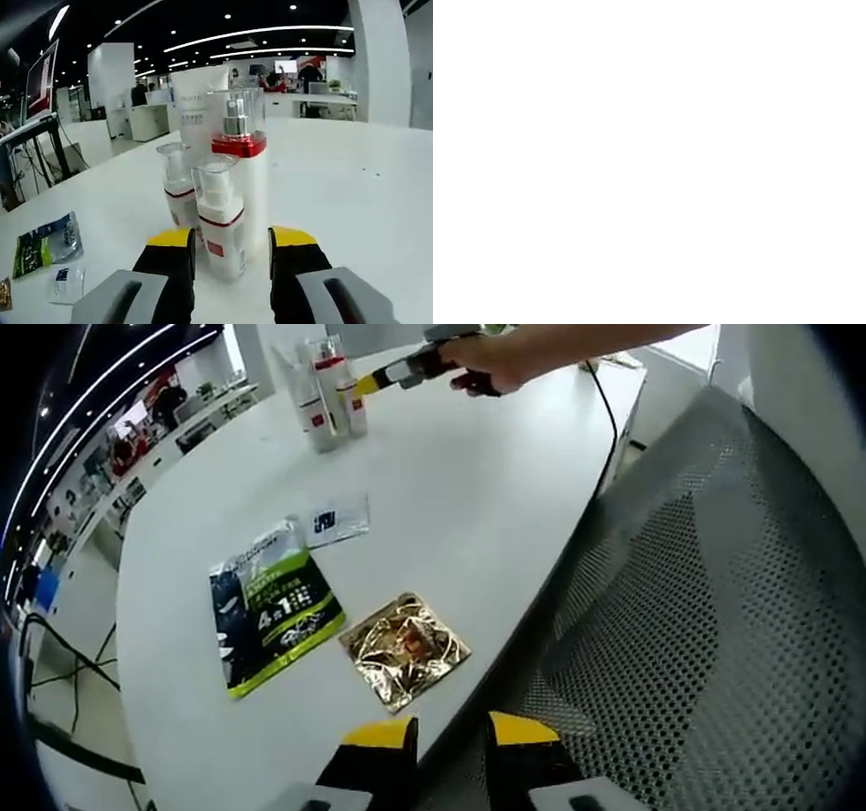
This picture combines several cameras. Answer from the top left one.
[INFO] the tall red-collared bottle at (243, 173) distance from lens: 13.3 cm.
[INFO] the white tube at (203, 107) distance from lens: 15.1 cm.
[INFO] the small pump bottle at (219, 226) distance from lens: 12.6 cm.
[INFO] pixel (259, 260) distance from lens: 17.8 cm.
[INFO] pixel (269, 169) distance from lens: 38.3 cm.
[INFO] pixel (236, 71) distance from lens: 497.0 cm.
